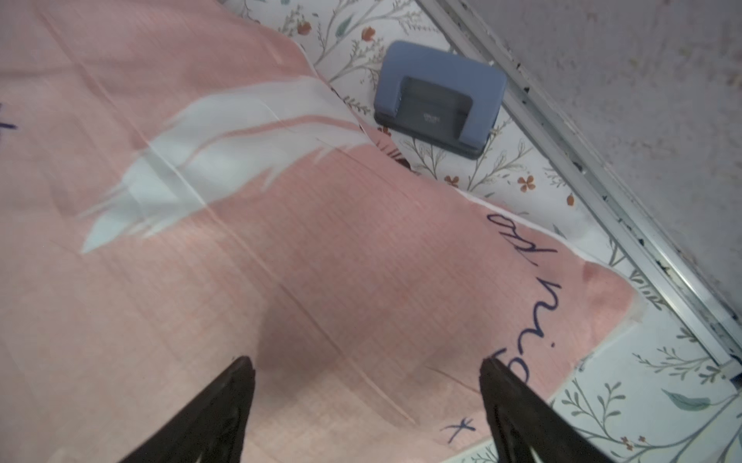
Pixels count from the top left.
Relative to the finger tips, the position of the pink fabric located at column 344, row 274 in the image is higher.
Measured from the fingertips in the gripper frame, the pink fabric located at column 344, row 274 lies 1 centimeter to the left, 2 centimeters up and 3 centimeters forward.
